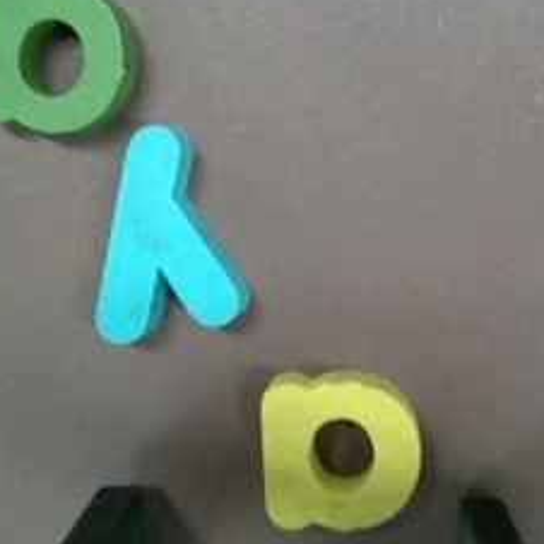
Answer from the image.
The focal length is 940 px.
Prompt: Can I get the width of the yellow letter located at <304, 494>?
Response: 0.025 meters

